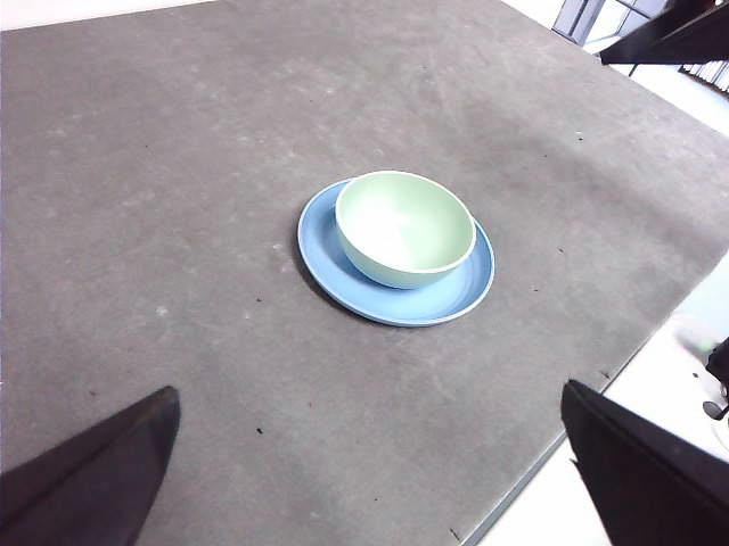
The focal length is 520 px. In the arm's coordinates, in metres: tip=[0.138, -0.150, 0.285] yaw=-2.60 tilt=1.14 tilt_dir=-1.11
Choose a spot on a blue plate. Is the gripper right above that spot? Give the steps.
Blue plate: at (320, 249)
Where the gripper would land: below the picture
Offset right in the picture: about -0.011 m
Offset up in the picture: about 0.307 m
Picture right, in the arm's axes = (cos(yaw), sin(yaw)) = (cos(-2.60), sin(-2.60)) = (-0.857, -0.516)
Picture up, in the arm's axes = (-sin(yaw), cos(yaw)) = (0.516, -0.857)
Move = offset right * picture right + offset up * picture up = -0.011 * (-0.857, -0.516) + 0.307 * (0.516, -0.857) = (0.168, -0.257) m
Target = tip + move = (0.138, -0.150) + (0.168, -0.257) = (0.306, -0.407) m
Length of the move = sqrt(0.168^2 + (-0.257)^2) = 0.307 m
Lined up (within 0.02 m)? 0.307 >= 0.02, so no
